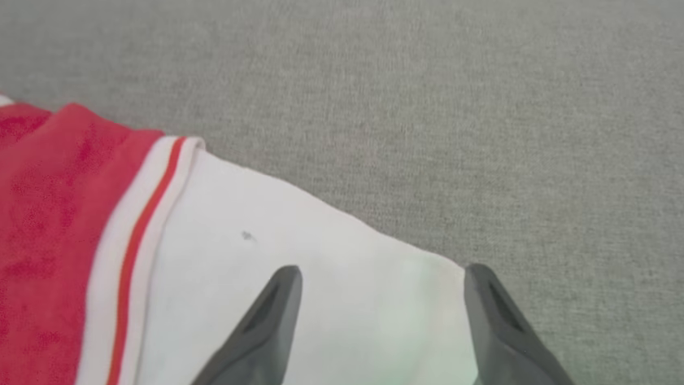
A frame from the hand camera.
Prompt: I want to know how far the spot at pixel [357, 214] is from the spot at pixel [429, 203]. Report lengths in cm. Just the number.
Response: 2.7

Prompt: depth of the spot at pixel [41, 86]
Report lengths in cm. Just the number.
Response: 18.1

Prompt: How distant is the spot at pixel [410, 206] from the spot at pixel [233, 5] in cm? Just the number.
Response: 14.5

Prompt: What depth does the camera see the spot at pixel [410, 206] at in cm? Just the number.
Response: 14.9

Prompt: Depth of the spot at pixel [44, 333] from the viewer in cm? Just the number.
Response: 12.5

